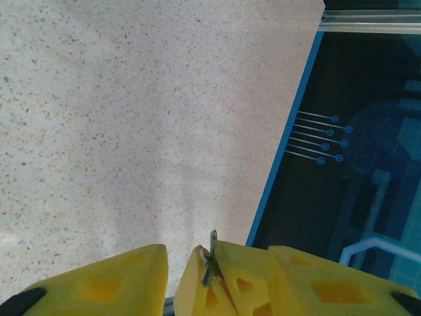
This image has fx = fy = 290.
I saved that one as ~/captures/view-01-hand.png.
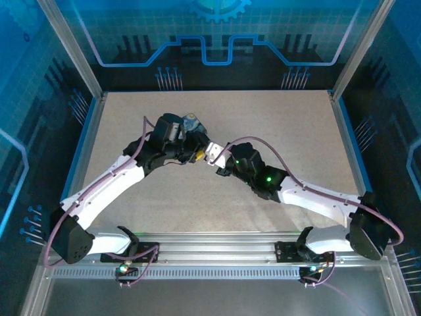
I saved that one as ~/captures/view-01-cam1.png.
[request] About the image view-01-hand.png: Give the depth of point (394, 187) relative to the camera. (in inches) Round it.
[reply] 25 in
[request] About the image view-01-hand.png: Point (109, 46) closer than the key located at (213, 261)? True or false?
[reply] false
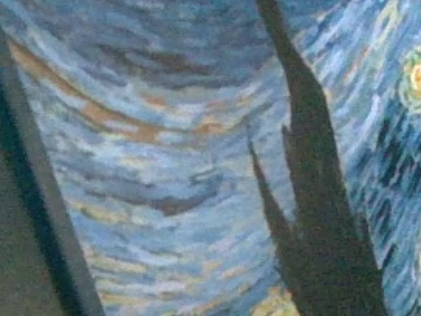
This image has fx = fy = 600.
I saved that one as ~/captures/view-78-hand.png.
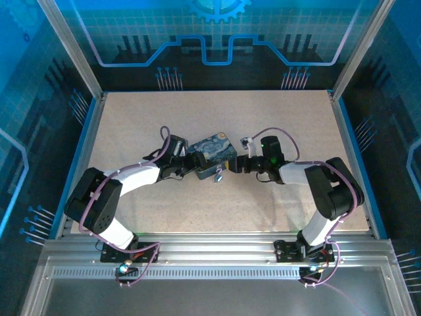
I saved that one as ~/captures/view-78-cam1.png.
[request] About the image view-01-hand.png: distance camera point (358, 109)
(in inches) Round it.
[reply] 27 in
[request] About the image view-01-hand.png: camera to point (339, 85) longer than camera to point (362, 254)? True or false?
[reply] true
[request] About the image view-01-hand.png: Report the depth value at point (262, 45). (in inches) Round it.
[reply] 21 in
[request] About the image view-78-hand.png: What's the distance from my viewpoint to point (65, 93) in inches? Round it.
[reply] 2 in
